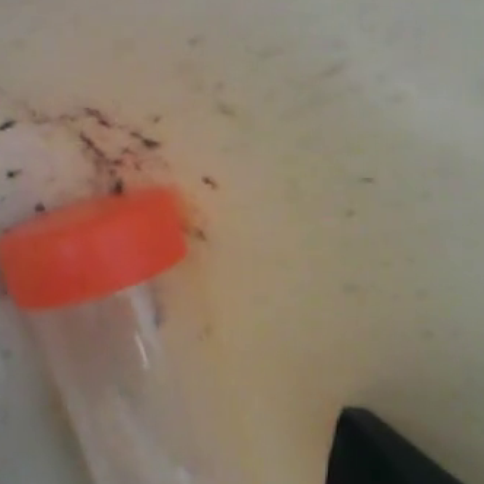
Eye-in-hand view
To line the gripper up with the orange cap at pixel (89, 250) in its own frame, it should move 0.01 m to the left and 0.03 m up.
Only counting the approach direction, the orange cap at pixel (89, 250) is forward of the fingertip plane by 0.01 m.
